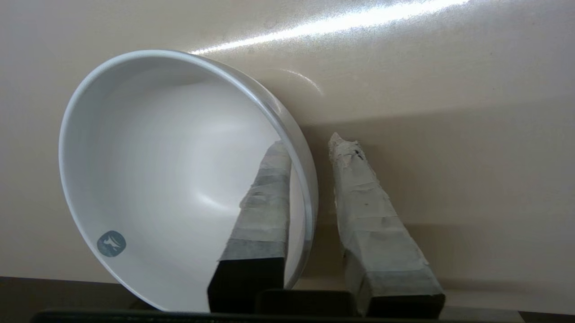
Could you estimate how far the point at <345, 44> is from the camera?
Roughly 5.7 inches.

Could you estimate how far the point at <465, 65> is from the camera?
Roughly 5.4 inches.

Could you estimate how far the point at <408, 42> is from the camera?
Roughly 5.6 inches.

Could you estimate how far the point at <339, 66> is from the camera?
Roughly 5.8 inches.

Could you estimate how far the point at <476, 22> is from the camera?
Roughly 5.2 inches.

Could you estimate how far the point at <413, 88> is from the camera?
Roughly 5.7 inches.

